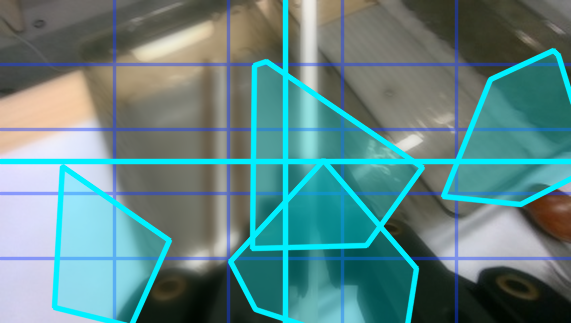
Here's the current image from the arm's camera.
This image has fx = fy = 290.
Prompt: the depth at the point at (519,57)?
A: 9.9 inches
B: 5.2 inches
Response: A

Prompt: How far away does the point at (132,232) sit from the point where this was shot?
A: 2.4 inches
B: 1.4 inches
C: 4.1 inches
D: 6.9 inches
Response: D

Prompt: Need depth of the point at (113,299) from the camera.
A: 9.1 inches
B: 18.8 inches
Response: A

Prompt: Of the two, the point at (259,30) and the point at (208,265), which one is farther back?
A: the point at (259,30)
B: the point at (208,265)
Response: A

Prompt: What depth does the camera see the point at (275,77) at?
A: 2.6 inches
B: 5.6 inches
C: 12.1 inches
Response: C

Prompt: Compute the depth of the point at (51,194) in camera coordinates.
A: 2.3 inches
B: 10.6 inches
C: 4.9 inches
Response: B

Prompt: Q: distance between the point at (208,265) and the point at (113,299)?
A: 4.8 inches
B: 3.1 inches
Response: B

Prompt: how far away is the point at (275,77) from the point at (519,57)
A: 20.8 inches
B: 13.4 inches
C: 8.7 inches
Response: C

